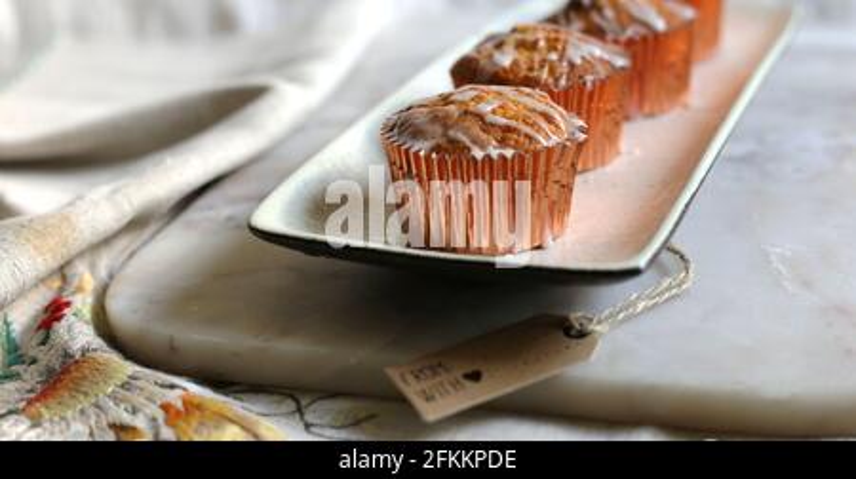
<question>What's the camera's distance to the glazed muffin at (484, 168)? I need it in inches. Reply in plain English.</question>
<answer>26.3 in, roughly.</answer>
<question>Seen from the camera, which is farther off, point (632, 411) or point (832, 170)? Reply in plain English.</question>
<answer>Point (832, 170) is further away.</answer>
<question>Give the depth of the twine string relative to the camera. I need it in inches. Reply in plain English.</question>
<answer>I'd estimate 25.5 in.</answer>
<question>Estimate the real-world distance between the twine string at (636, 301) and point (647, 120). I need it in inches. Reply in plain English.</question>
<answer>Looks like 7.4 in.</answer>
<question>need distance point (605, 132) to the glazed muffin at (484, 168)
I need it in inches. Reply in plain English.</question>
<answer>Just about 4.2 in.</answer>
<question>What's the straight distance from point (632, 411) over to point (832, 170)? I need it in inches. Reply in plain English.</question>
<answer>Looks like 7.6 in.</answer>
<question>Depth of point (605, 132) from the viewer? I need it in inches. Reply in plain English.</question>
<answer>Looks like 30.0 in.</answer>
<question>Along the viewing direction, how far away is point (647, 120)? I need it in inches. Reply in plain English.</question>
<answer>The camera is 32.3 in from point (647, 120).</answer>
